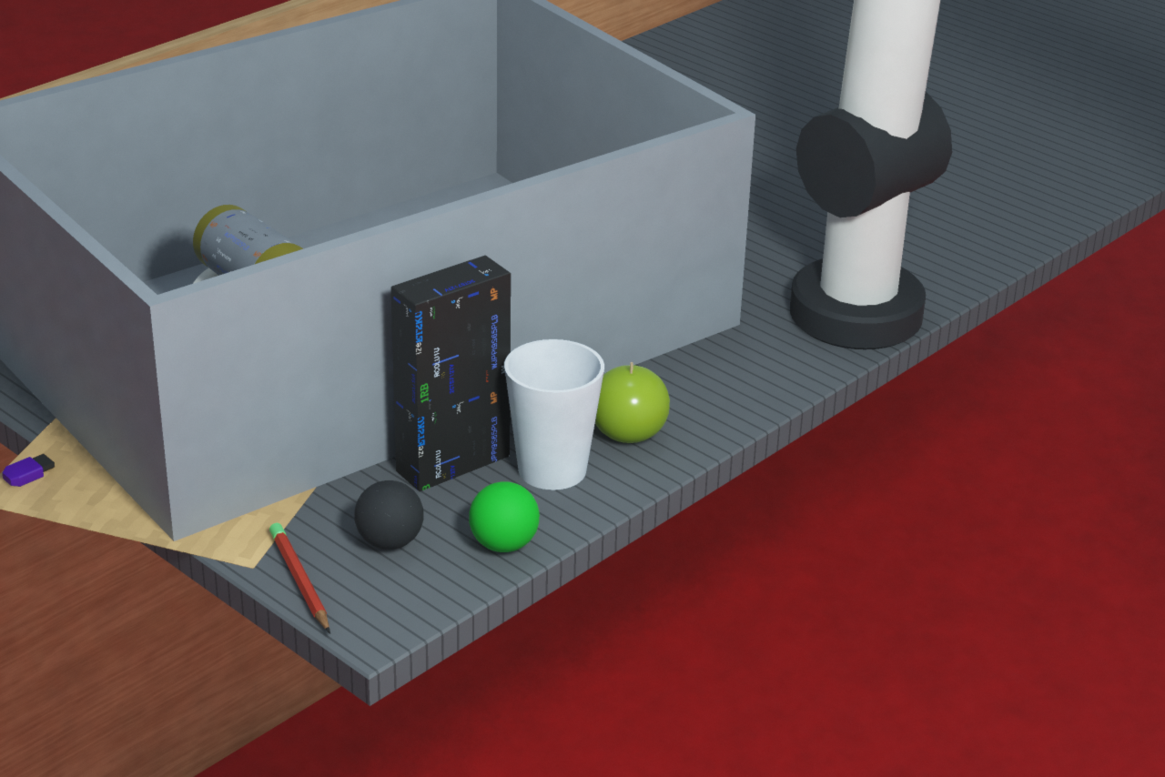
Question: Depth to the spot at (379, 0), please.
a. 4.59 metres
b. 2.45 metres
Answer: b

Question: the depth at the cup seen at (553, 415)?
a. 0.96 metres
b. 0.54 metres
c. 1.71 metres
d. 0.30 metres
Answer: c

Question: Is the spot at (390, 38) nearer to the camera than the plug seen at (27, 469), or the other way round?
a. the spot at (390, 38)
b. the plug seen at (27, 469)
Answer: b

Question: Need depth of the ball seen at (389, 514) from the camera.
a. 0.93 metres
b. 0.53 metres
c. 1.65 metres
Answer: c

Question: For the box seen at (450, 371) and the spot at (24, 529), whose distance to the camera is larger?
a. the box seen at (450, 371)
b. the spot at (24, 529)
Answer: b

